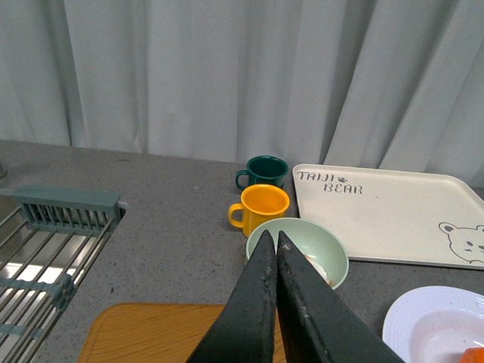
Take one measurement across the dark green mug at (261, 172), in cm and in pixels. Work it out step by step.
Actual size: about 9.3 cm
Opposite edges: (237, 173), (287, 171)
Size in pixels = sqrt((287 - 237)^2 + (173 - 171)^2) = 50 px
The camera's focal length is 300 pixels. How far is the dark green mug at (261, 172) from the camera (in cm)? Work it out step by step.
Distance from the camera = focal length * actual size / size in pixels = 300 * 9.3 / 50 = 55.8 cm
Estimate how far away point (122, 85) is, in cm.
62.1
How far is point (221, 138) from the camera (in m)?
0.663
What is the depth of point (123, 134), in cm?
68.7
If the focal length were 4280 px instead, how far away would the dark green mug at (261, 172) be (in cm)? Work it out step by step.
Distance from the camera = focal length * actual size / size in pixels = 4280 * 9.3 / 50 = 796.1 cm
